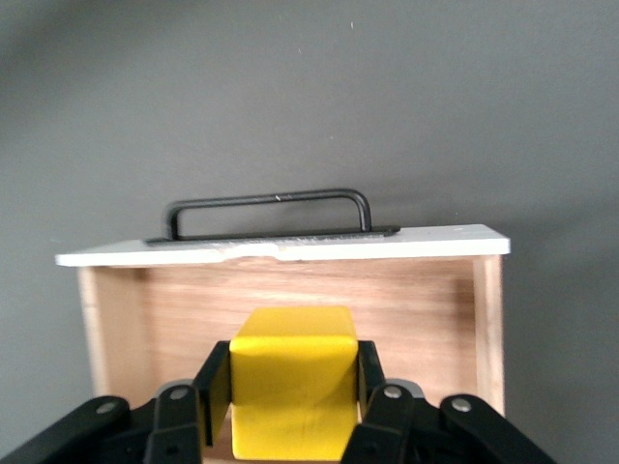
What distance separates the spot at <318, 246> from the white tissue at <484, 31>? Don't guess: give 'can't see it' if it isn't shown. can't see it
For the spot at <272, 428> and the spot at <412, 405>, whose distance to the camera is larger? The farther one is the spot at <272, 428>.
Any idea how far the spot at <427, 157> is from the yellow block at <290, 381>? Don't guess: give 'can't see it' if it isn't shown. It comes to 12 inches.
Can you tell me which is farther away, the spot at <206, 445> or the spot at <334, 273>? the spot at <334, 273>
